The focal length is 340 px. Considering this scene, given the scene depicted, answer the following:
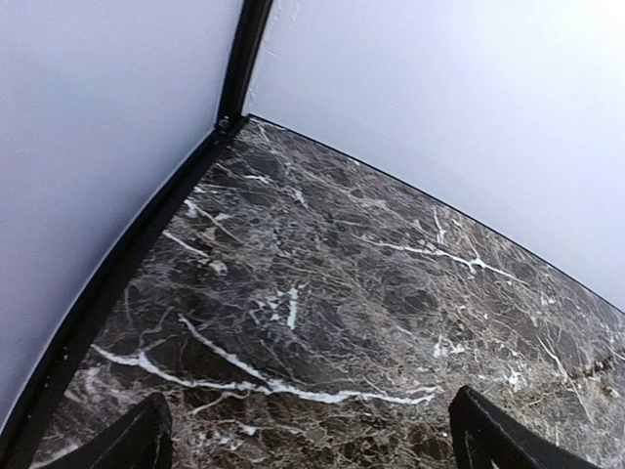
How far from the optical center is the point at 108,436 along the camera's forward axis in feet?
0.205

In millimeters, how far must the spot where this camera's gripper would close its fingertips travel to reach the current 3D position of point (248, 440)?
142

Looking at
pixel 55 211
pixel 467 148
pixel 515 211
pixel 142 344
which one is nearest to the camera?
pixel 55 211

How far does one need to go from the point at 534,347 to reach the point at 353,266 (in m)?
0.271

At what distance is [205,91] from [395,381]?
0.366 m

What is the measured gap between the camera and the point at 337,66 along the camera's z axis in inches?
15.51

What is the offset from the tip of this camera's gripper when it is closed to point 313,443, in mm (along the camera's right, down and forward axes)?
(4, 95, 118)

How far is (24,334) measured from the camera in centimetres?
16.3

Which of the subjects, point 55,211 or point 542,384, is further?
point 542,384

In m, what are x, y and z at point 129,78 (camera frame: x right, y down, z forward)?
(-0.126, -0.113, 0.201)

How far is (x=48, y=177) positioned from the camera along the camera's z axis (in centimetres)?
15.6

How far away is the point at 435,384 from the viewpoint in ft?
0.886

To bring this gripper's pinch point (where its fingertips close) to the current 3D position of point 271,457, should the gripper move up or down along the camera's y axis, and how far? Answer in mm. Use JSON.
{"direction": "down", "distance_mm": 98}

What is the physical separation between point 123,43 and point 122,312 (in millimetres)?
192

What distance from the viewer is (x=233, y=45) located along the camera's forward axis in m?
0.376

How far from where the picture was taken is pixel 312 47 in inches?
15.09

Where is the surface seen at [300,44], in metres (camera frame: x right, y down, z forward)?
(-0.005, -0.246, 0.384)

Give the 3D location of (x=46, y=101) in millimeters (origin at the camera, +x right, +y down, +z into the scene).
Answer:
(-136, -71, 130)

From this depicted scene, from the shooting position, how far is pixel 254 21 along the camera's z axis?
354mm

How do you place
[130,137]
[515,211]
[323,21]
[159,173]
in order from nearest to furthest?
[130,137], [159,173], [323,21], [515,211]

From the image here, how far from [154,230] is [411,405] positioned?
0.272 m

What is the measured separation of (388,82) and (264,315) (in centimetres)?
32.3

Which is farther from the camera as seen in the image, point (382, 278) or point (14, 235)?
point (382, 278)

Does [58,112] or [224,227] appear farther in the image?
[224,227]

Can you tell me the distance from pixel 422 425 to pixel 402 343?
79 mm

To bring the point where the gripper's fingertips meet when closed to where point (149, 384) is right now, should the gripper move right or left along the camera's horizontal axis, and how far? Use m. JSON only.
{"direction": "left", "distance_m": 0.109}

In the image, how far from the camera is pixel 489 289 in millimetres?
378
